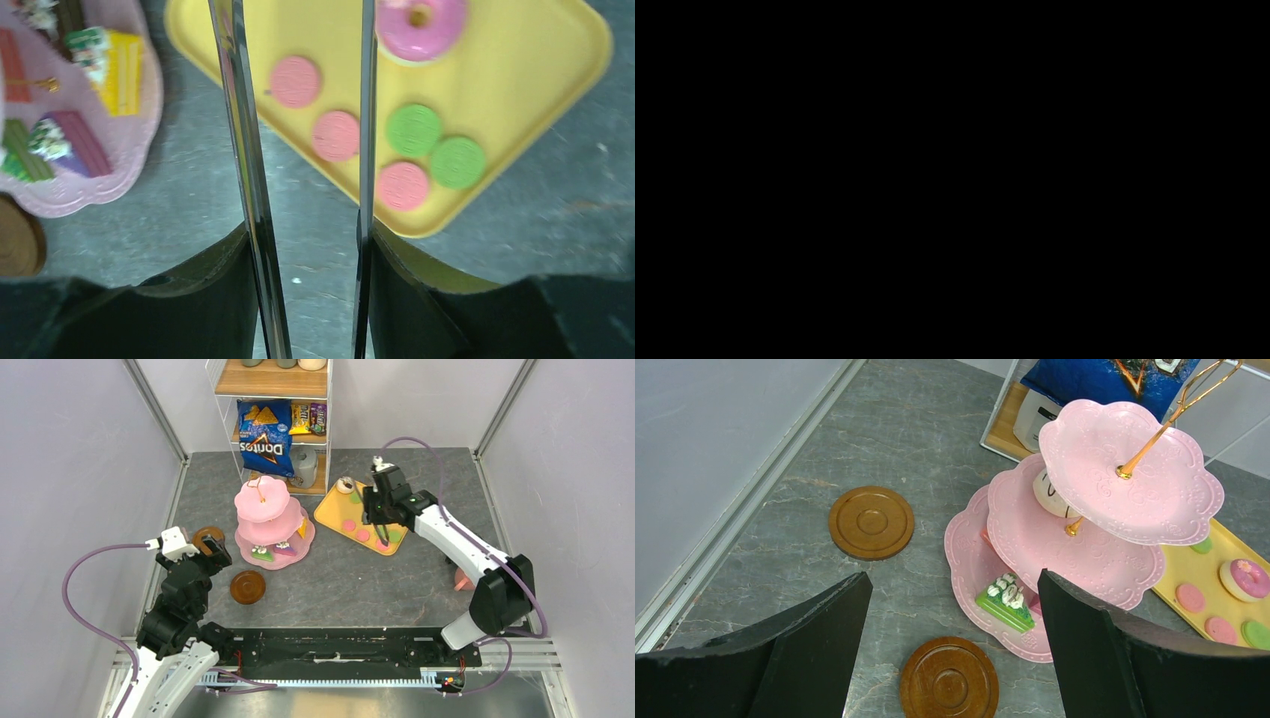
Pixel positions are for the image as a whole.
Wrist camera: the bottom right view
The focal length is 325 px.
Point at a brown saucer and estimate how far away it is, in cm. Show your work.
Position in the image: (950, 680)
Edge pixels: (900, 677), (996, 677)
Size in pixels = 996 − 900 = 96 px
Actual size ≈ 10.7 cm
Depth = focal length × actual size ÷ size in pixels = 325 × 10.7 ÷ 96 = 36.2 cm
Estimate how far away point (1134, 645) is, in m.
0.07
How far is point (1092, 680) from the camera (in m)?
0.10
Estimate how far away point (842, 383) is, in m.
0.55
